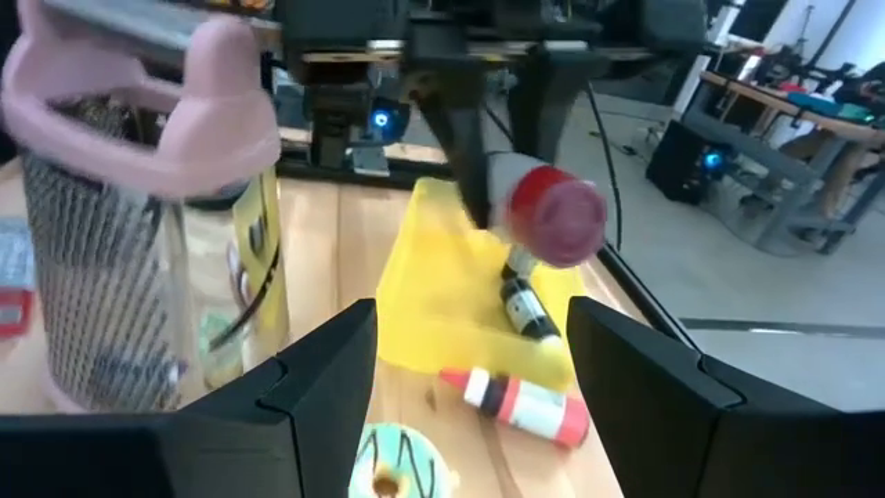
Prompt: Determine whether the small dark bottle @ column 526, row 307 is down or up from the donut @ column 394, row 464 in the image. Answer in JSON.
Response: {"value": "up"}

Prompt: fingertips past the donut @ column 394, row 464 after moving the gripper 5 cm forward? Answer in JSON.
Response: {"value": false}

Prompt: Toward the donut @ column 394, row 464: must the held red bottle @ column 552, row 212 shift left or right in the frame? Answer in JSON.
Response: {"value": "left"}

